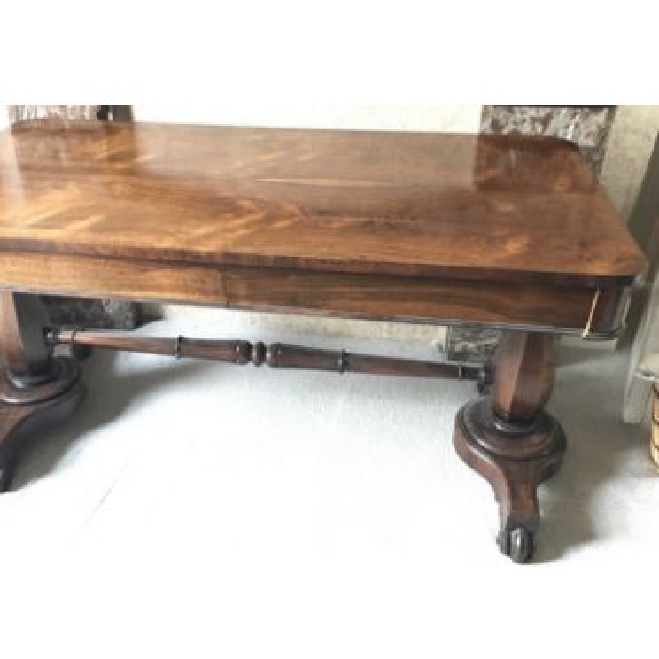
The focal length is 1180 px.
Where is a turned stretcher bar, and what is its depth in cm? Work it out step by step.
Pixel: (266, 355)
Edges: (46, 333), (489, 376)
Span in pixels = √((489 − 46)² + (376 − 333)²) = 445 px
Real span ≈ 104.6 cm
Depth = focal length × real span / span in pixels = 1180 × 104.6 / 445 = 277.4 cm
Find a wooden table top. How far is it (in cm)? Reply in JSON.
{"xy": [280, 202], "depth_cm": 236.8}
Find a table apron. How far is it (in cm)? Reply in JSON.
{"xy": [271, 289], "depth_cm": 227.2}
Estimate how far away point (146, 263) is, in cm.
229.3
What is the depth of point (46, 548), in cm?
256.3
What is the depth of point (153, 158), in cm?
259.6
